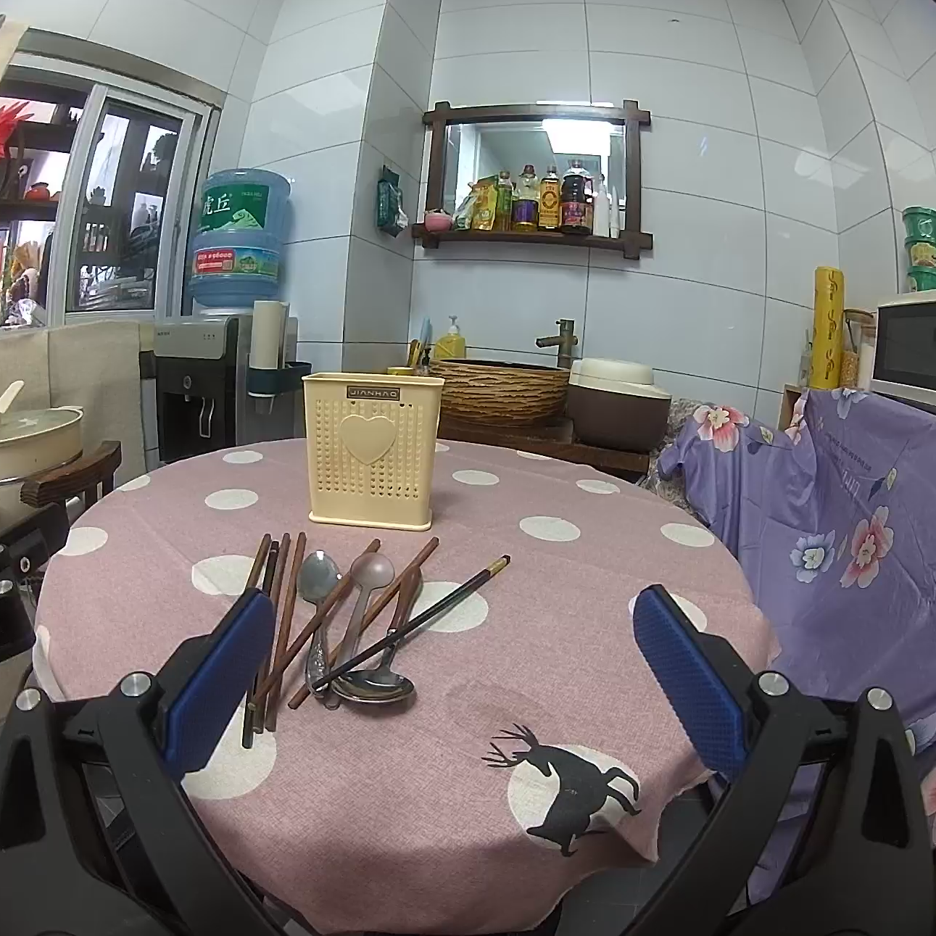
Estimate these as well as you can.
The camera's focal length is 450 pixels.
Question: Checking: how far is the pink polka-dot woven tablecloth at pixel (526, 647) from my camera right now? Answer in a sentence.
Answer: The pink polka-dot woven tablecloth sits 29 cm from the camera.

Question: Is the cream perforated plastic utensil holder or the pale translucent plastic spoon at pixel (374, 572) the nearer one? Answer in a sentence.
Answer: When the cream perforated plastic utensil holder and the pale translucent plastic spoon at pixel (374, 572) are compared by distance to the camera, the closer is the pale translucent plastic spoon.

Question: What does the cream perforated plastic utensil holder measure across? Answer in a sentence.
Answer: The cream perforated plastic utensil holder has a width of 13 cm.

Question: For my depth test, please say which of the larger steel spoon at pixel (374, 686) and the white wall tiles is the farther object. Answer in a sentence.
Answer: Between the larger steel spoon at pixel (374, 686) and the white wall tiles, the more distant from the lens is the white wall tiles.

